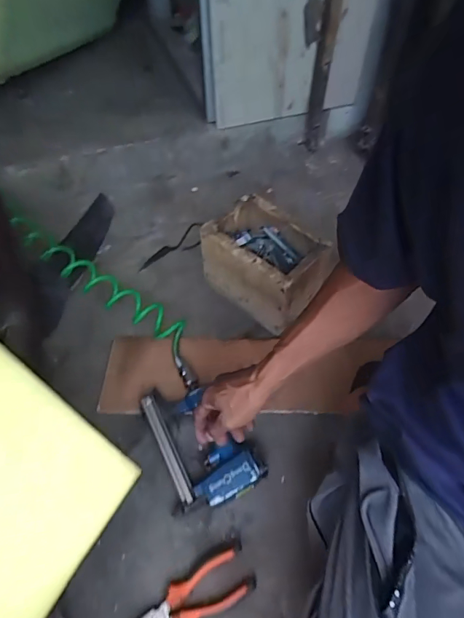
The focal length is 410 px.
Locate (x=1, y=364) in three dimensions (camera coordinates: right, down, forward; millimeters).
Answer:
(-238, 53, 458)

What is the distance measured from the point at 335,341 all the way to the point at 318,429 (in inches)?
9.80

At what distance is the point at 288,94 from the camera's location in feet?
3.117

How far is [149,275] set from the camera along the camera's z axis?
86.4 centimetres

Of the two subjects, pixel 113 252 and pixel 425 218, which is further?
pixel 113 252

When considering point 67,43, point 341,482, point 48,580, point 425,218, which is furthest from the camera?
point 67,43

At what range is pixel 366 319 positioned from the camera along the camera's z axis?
1.535 feet

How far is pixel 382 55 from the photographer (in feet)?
2.632

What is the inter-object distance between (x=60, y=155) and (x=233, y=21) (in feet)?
1.573

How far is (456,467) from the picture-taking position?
378mm

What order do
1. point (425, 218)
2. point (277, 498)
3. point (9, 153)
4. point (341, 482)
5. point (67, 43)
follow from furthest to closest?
point (67, 43), point (9, 153), point (277, 498), point (341, 482), point (425, 218)

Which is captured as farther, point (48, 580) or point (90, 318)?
point (90, 318)

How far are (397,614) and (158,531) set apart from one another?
0.368m

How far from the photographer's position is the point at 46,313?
0.775 meters

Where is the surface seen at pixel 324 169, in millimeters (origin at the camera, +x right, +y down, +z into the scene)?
(251, -380, 1053)

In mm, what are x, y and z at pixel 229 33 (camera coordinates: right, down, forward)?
(-7, -572, 786)

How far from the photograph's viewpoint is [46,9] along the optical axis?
3.068 ft

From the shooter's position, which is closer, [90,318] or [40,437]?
[40,437]

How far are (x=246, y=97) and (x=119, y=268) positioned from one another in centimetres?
50.3

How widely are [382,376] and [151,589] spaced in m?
0.420

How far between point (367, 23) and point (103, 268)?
82.7cm

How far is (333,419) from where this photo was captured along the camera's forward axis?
68.9 cm

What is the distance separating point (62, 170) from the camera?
902 millimetres
